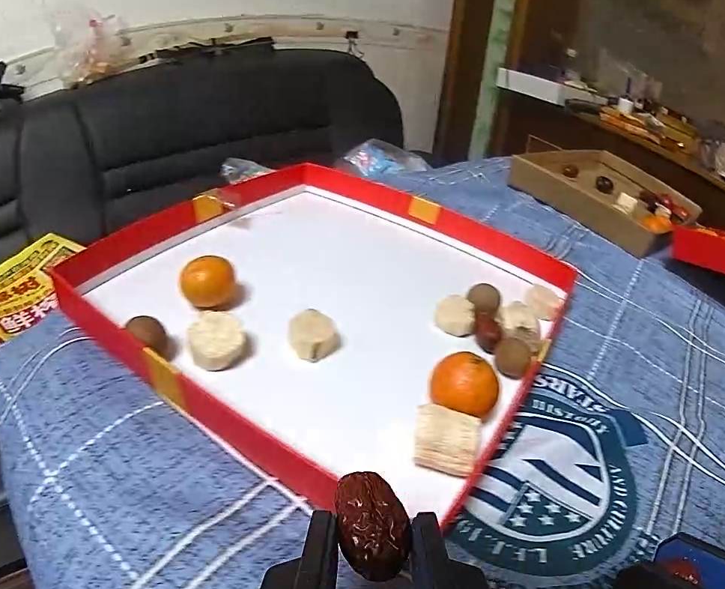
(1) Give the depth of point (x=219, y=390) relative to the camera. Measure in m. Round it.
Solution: 0.21 m
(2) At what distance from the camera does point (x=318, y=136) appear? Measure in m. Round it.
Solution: 1.25 m
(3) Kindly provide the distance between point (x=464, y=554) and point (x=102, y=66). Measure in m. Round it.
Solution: 1.27 m
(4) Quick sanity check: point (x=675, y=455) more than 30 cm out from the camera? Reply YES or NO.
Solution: NO
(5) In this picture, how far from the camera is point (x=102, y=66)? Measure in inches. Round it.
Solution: 37 in
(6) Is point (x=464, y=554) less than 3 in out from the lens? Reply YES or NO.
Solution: NO
